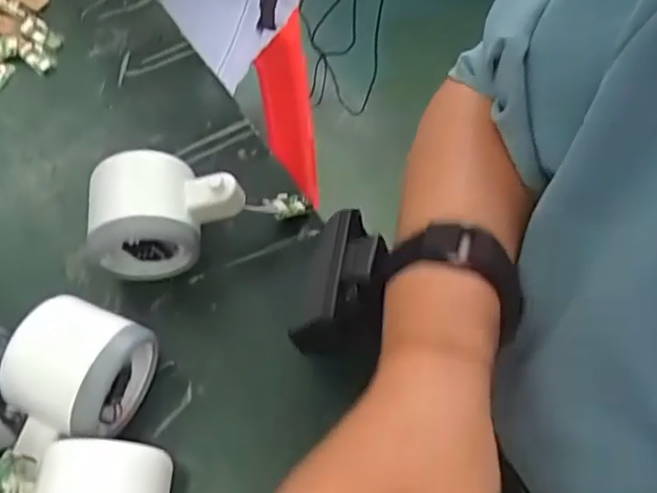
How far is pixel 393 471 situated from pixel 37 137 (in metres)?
0.314

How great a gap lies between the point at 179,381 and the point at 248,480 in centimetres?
6.3

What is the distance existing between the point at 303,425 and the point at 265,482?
34 mm

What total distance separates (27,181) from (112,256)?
100mm

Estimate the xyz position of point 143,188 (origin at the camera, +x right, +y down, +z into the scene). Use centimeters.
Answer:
(-10.1, -3.2, 33.2)

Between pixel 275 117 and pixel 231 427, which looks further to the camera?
pixel 275 117

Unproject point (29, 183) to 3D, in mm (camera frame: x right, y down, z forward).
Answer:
(-186, -39, 376)

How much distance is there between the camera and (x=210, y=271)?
35.9cm

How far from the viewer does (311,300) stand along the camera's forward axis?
0.352 meters

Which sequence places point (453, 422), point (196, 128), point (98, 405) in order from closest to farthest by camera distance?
point (453, 422)
point (98, 405)
point (196, 128)

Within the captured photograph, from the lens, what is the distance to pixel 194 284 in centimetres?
35.5

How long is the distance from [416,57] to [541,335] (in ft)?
3.733

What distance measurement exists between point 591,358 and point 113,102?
32.4cm

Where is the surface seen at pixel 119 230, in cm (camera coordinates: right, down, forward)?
(-10.5, -0.8, 30.6)

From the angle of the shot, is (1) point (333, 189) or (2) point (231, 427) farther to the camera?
(1) point (333, 189)

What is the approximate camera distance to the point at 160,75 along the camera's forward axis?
413 mm

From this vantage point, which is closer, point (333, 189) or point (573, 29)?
point (573, 29)

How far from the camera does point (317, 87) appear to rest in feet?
3.960

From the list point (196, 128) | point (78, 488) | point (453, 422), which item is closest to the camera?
point (453, 422)

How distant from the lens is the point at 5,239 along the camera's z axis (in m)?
0.360

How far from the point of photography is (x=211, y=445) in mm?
323

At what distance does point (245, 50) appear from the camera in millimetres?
735

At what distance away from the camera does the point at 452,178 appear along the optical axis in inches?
12.89
